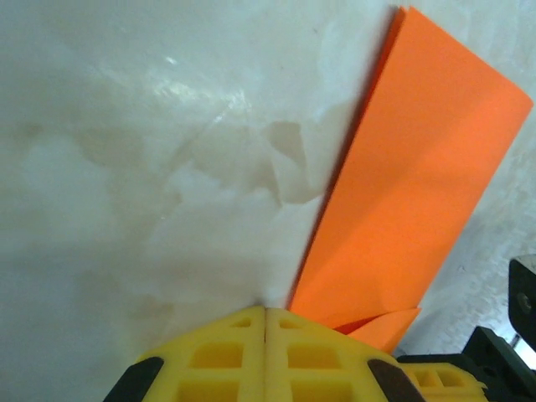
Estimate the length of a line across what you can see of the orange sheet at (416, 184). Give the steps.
True span ≈ 10.5 cm
Edge pixels: (365, 321), (467, 50)
Apparent span = √((467 - 365)² + (321 - 50)²) = 290 px
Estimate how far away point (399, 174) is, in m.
0.105
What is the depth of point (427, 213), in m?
0.130
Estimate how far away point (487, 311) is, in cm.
30.4
